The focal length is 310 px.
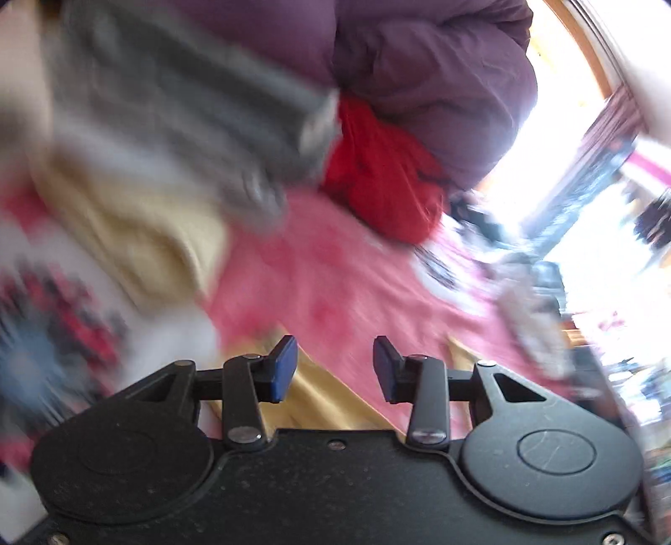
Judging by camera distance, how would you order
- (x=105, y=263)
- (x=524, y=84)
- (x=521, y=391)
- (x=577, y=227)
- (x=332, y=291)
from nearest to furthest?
(x=521, y=391) < (x=105, y=263) < (x=332, y=291) < (x=524, y=84) < (x=577, y=227)

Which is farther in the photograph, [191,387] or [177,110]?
[177,110]

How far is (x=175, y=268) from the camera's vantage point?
15.8 centimetres

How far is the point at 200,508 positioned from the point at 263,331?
164 mm

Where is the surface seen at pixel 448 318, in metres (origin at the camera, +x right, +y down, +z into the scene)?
(0.146, 0.063, 0.395)

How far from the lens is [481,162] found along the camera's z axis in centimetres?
48.4

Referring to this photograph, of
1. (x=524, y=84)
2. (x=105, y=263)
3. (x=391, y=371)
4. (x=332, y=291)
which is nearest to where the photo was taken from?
(x=391, y=371)

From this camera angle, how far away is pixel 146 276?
0.507ft

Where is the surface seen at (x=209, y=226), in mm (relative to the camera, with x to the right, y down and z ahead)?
(-74, -25, 169)

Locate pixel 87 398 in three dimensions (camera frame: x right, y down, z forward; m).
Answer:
(-0.113, 0.058, 0.099)

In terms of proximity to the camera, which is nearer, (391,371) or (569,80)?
(391,371)

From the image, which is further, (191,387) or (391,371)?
(391,371)

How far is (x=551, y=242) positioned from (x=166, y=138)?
2523mm

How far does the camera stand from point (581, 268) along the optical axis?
1719 millimetres

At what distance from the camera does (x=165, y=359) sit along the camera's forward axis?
5.48 inches

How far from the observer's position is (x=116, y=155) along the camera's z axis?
143mm

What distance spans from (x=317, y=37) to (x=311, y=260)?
0.983 feet

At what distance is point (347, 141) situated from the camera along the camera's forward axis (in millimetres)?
407

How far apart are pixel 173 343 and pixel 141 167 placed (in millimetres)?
104

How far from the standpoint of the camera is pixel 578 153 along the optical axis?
179.6cm

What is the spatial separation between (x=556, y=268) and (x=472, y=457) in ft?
3.399

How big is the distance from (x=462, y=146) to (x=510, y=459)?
51.4cm

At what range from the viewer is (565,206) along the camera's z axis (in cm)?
195.5
